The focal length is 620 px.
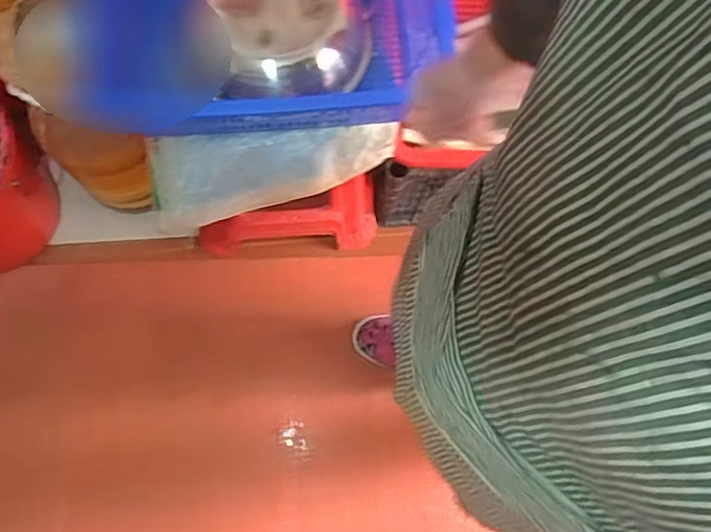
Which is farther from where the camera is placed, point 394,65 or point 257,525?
point 257,525

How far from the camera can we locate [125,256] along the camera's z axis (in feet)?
4.609

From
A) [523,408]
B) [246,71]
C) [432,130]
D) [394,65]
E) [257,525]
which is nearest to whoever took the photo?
[523,408]

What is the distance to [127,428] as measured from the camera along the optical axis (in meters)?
1.312

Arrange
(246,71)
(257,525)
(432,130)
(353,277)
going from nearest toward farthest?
(432,130) → (246,71) → (257,525) → (353,277)

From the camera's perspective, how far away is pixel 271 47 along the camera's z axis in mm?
844

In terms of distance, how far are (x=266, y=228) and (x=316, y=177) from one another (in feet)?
1.013

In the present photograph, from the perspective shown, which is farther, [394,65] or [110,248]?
[110,248]

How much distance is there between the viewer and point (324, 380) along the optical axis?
136.1cm

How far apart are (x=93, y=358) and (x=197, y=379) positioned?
241 mm

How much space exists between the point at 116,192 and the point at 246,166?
0.453m

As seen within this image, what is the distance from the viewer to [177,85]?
38.96 inches

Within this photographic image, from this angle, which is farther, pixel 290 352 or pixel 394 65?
pixel 290 352

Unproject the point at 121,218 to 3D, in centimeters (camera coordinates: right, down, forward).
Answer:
(-54.9, -11.0, 141.4)

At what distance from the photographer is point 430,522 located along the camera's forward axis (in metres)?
1.311

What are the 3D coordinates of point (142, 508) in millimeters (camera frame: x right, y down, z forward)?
(-440, 499, 1283)

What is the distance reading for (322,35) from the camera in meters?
0.872

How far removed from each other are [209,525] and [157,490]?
12.8 cm

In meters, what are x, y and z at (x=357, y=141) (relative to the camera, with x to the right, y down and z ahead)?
(0.001, -0.191, 0.948)

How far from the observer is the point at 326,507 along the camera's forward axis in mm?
1300

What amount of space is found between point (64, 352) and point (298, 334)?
0.521 meters

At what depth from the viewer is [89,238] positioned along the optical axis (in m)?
1.419

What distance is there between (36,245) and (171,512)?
2.215 ft
